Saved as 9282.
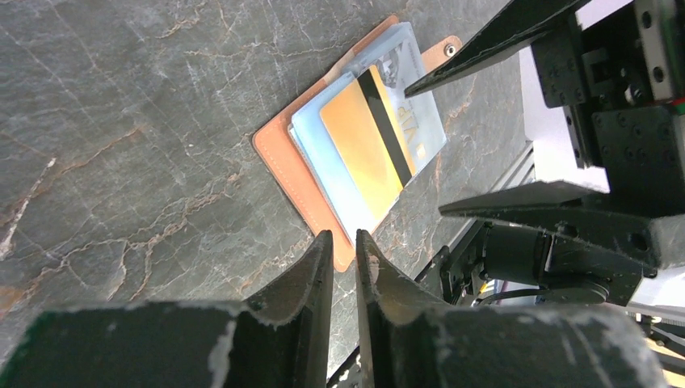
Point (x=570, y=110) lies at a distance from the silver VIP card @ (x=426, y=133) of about 0.09 m.
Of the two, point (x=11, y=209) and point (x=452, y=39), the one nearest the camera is point (x=11, y=209).
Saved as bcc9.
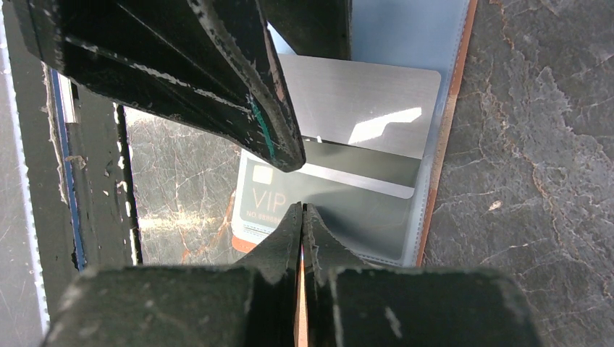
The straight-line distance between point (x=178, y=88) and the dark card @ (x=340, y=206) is 0.09 m.
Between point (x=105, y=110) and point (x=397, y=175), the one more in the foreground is point (x=397, y=175).
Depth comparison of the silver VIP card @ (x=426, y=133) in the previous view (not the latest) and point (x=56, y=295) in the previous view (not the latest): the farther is the silver VIP card @ (x=426, y=133) in the previous view (not the latest).
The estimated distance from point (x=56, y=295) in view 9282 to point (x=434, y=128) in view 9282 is 0.24 m.
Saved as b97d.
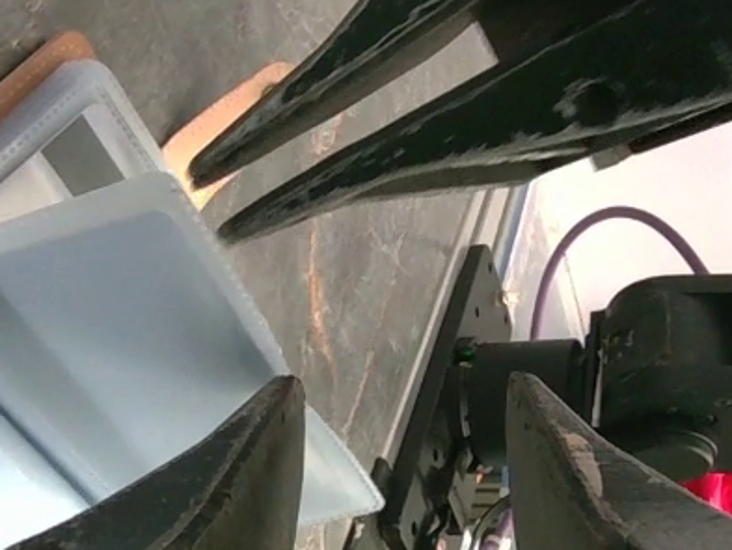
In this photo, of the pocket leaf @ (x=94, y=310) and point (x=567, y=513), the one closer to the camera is point (x=567, y=513).
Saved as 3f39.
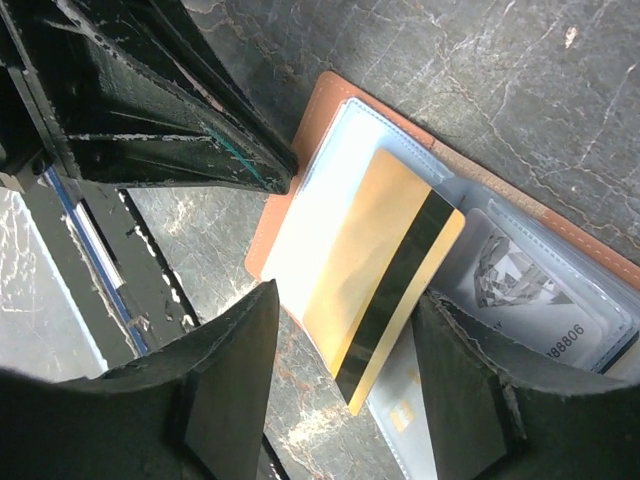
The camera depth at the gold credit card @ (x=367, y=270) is 0.16 m.
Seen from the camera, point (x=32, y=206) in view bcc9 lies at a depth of 0.27 m.
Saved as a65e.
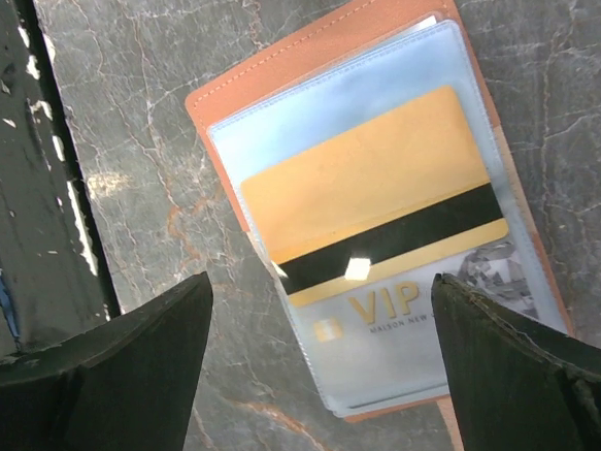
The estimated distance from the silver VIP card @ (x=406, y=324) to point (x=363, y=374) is 0.03 m.
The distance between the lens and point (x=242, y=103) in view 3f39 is 0.16 m.
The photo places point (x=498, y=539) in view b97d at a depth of 0.44 m.
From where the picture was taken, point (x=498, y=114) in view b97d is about 0.14 m away.
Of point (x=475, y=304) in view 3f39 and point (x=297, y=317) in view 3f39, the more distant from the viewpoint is point (x=297, y=317) in view 3f39.
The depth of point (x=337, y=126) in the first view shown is 0.20 m.
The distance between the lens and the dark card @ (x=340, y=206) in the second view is 0.15 m.
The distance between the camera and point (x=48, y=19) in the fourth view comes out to 0.13 m.
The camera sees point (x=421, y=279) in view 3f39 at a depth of 0.13 m.
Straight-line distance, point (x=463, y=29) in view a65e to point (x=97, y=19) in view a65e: 0.14 m.
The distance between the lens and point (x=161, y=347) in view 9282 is 0.03 m.
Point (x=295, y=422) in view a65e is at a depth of 0.22 m.
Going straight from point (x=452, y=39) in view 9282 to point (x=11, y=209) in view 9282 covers 0.30 m.
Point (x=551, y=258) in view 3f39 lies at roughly 0.11 m from the camera.
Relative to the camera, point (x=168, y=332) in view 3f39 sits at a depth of 0.28 m.
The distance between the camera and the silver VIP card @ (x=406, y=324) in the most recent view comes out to 0.16 m.
